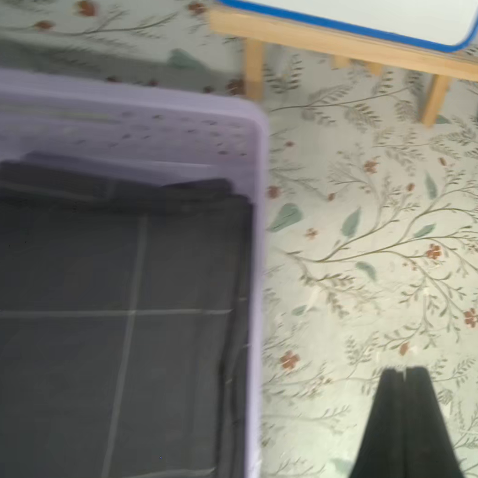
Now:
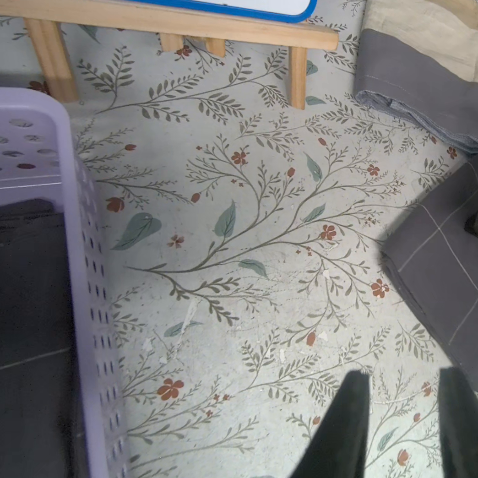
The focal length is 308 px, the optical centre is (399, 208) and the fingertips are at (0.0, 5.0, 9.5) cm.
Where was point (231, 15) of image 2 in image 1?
[398, 43]
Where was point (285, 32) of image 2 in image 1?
[441, 63]
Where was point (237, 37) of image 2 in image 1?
[399, 64]
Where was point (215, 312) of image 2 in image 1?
[331, 304]
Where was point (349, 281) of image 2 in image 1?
[445, 303]
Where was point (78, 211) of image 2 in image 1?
[265, 207]
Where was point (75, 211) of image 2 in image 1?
[262, 204]
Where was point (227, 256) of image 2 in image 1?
[347, 255]
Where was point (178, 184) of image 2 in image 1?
[320, 183]
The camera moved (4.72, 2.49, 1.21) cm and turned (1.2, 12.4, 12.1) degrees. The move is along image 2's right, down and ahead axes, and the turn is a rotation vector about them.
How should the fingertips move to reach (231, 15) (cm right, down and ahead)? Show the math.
Match in image 1: (398, 43)
Lens distortion: small
Without the rotation = (398, 43) rotated by (-1.2, -12.4, -12.1) degrees = (296, 56)
Shift in x = 296 - 231 = 65 px
Pixels from centre = 296 - 399 = -103 px
Depth = (focal length * move right - pixels from centre * move ahead) / shift = (308 * 4.72 - (-103) * 1.21) / 65 = (1453.76 - (-124.63)) / 65 = 1578.39 / 65 = 24.3 cm
Right of the camera ~ -13.3 cm
Down from the camera ~ -14.4 cm
Offset = (right, down, depth) - fingertips = (-13.3, -14.4, 24.3) - (0.0, 5.0, 9.5) = (-13.3, -19.4, 14.8) cm
Would closing now pinch that exact spot? no
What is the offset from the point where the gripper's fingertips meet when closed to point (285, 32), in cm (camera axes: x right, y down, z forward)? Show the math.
Match in image 1: (441, 63)
Lens distortion: small
Without the rotation = (441, 63) rotated by (-1.2, -12.4, -12.1) degrees = (344, 72)
Shift in x = 344 - 285 = 59 px
Pixels from centre = 344 - 399 = -55 px
Depth = (focal length * move right - pixels from centre * move ahead) / shift = (308 * 4.72 - (-55) * 1.21) / 59 = (1453.76 - (-66.55)) / 59 = 1520.31 / 59 = 25.8 cm
Right of the camera ~ -9.6 cm
Down from the camera ~ -13.9 cm
Offset = (right, down, depth) - fingertips = (-9.6, -13.9, 25.8) - (0.0, 5.0, 9.5) = (-9.6, -18.9, 16.3) cm
Would closing now pinch that exact spot? no
